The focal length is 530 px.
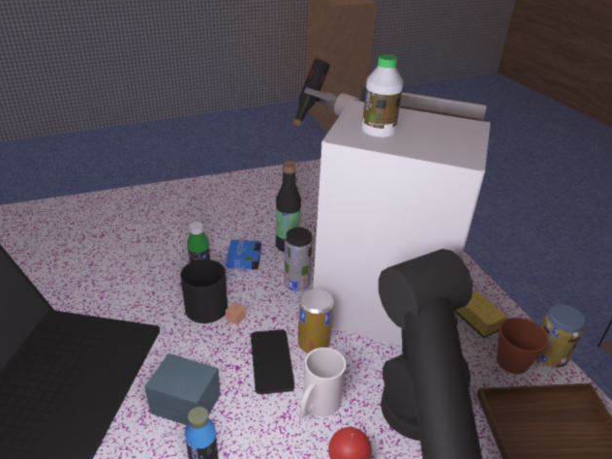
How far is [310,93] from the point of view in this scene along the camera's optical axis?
1.805 meters

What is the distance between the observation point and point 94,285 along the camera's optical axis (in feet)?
3.928

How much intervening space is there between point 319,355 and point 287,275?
278mm

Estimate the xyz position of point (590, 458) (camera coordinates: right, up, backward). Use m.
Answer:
(0.480, -0.387, -0.887)

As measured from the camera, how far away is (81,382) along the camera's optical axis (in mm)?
965

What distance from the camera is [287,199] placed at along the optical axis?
1239 mm

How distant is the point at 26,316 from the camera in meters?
1.047

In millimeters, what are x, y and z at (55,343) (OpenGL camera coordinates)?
(-488, -222, -1038)

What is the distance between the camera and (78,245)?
1.313 metres

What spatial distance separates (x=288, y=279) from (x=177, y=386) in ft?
1.242

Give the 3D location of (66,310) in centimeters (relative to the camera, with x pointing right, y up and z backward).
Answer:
(-50.8, -17.1, -113.0)

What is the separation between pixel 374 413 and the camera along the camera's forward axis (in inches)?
37.28

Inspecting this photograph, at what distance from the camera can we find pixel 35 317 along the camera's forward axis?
106.5 cm

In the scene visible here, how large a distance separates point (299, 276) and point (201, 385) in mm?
361

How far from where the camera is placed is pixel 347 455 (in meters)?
0.818
